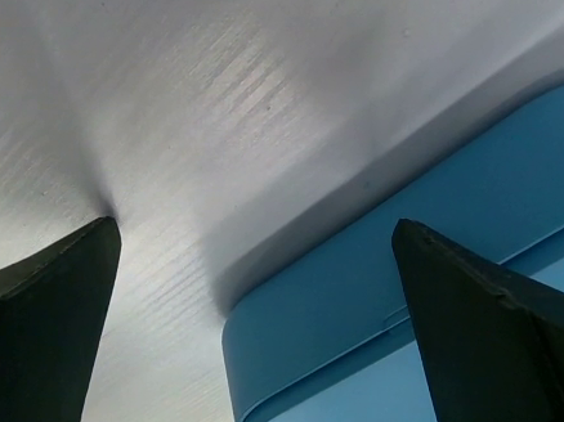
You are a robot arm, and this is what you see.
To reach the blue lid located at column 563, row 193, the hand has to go right.
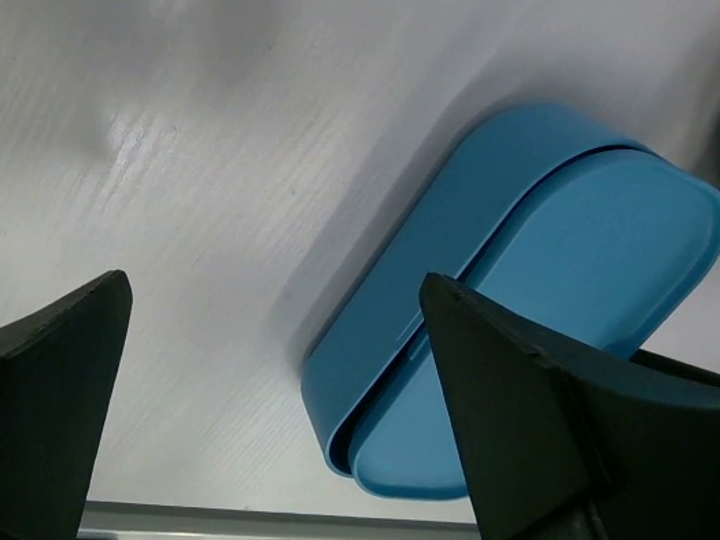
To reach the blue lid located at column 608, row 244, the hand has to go right.
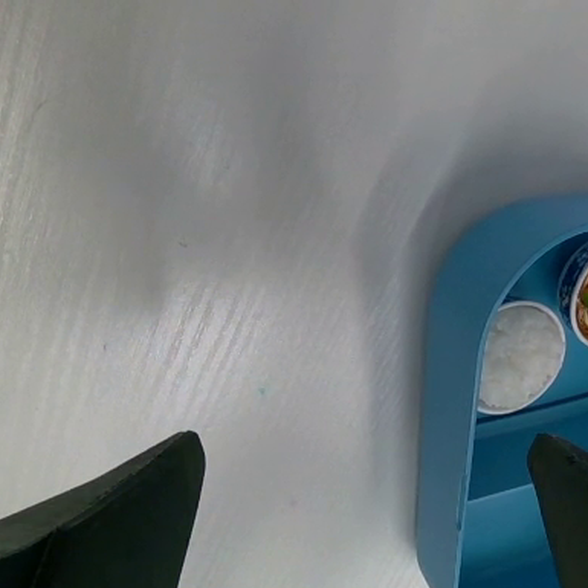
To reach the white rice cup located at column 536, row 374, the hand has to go right.
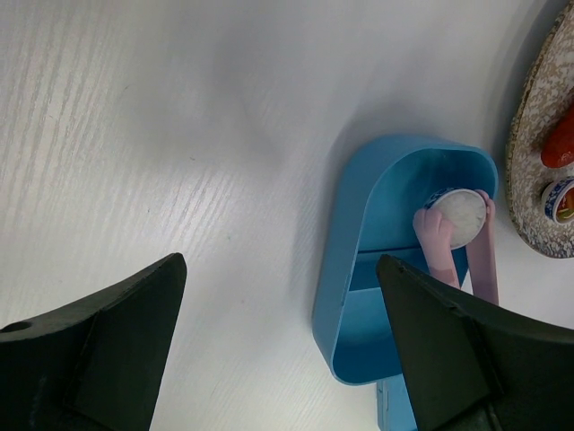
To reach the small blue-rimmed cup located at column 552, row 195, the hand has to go right.
